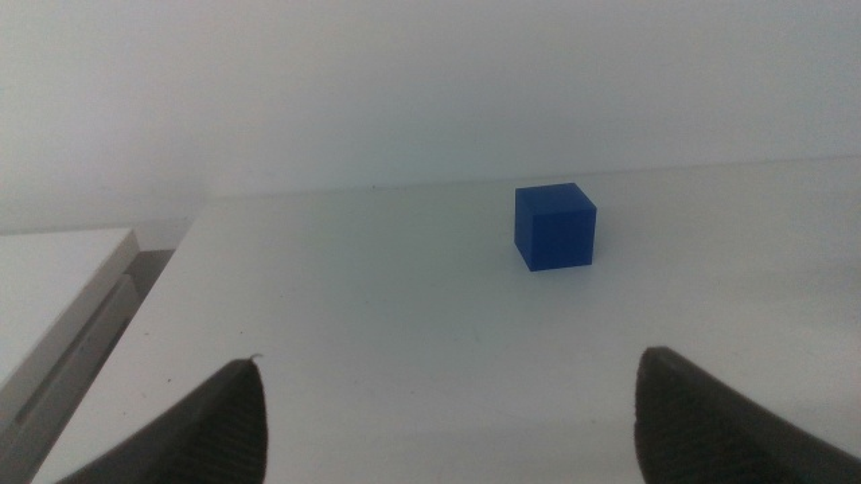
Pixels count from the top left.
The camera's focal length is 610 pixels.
Can I get the width of the blue cube? A rough figure will do.
approx. 6 centimeters

What's the camera depth reading for the blue cube? A rough figure will do.
approx. 46 centimeters

